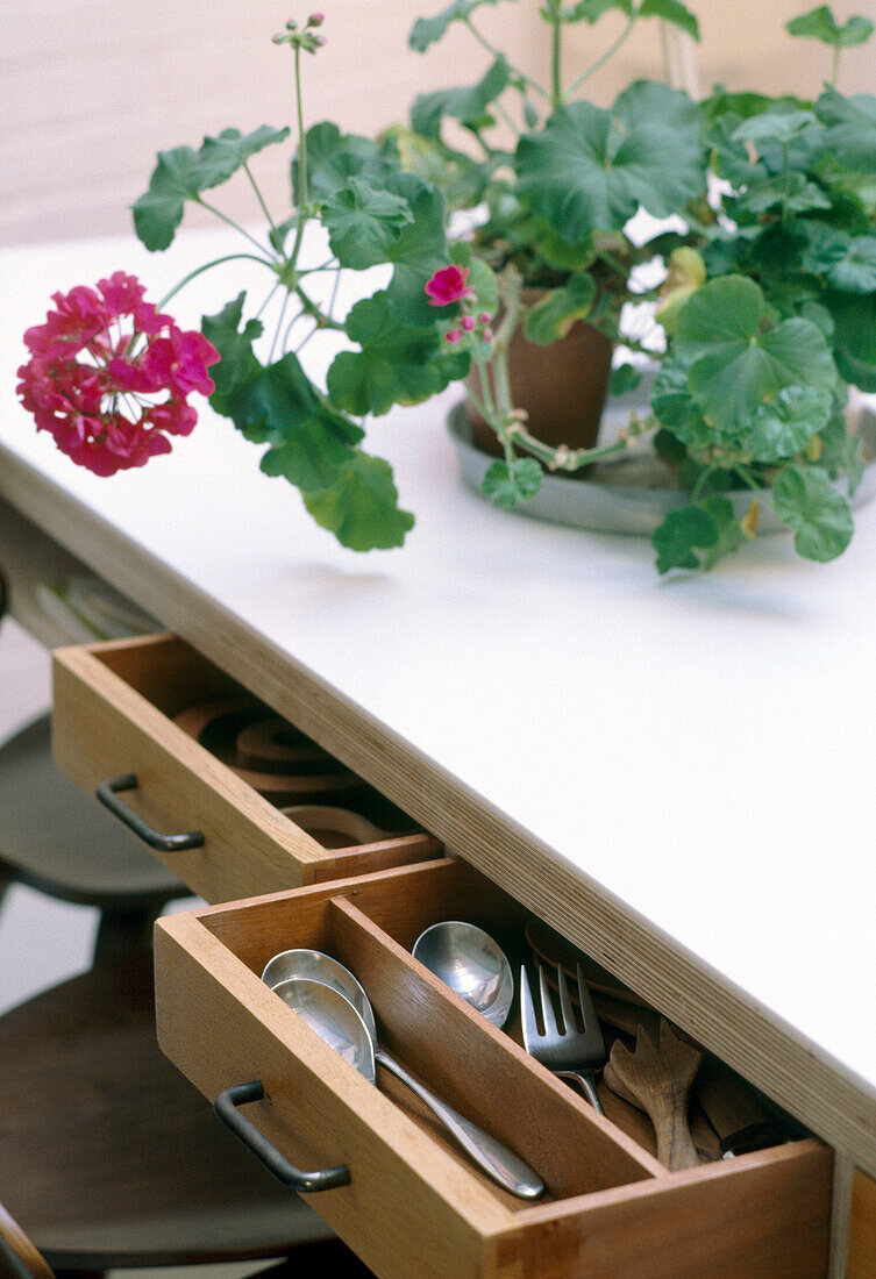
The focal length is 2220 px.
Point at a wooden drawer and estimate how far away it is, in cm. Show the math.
Location: (194, 777)
Endpoints: (56, 665), (336, 877)
Size in the image = sqrt((336 - 56)**2 + (877 - 665)**2) = 351 px
True size ~ 23.6 cm
Depth = focal length * true size / size in the image = 2220 * 23.6 / 351 = 149.3 cm
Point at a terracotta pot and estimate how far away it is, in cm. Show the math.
Location: (554, 387)
Endpoints: (478, 448), (612, 343)
Size in the image = sqrt((612 - 478)**2 + (448 - 343)**2) = 170 px
True size ~ 13.3 cm
Depth = focal length * true size / size in the image = 2220 * 13.3 / 170 = 173.7 cm
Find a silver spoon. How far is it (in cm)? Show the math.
Location: (362, 1017)
Endpoints: (275, 956), (539, 1197)
Size in the image = sqrt((539 - 275)**2 + (1197 - 956)**2) = 357 px
True size ~ 20.4 cm
Depth = focal length * true size / size in the image = 2220 * 20.4 / 357 = 126.9 cm
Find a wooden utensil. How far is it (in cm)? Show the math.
Location: (660, 1088)
Endpoints: (640, 1026), (684, 1166)
Size in the image = sqrt((684 - 640)**2 + (1166 - 1026)**2) = 147 px
True size ~ 8.2 cm
Depth = focal length * true size / size in the image = 2220 * 8.2 / 147 = 123.8 cm
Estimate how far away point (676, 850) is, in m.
1.230
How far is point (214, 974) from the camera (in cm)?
121.0
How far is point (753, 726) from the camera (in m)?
1.365
